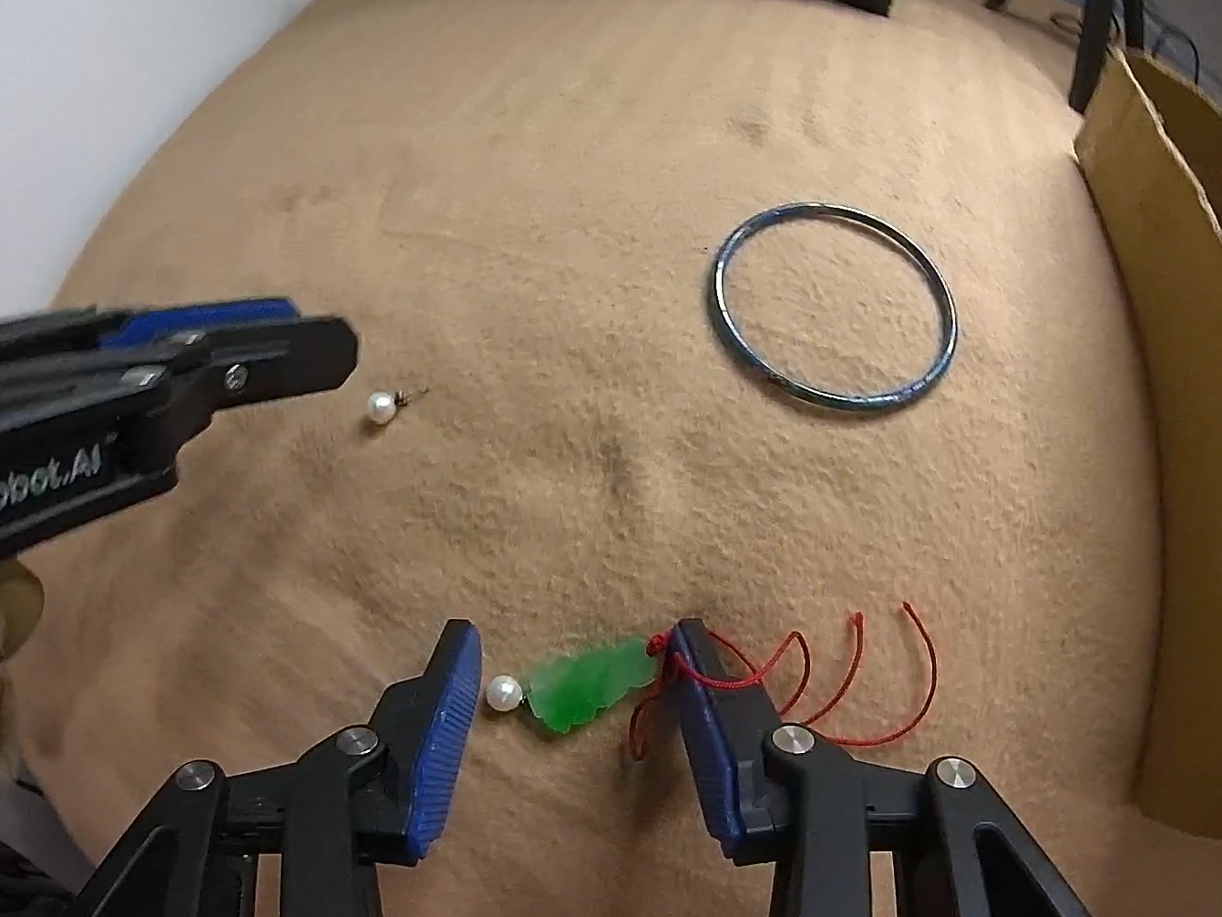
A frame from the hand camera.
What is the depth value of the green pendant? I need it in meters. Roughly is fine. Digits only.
0.12
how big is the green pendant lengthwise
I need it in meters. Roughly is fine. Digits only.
0.03
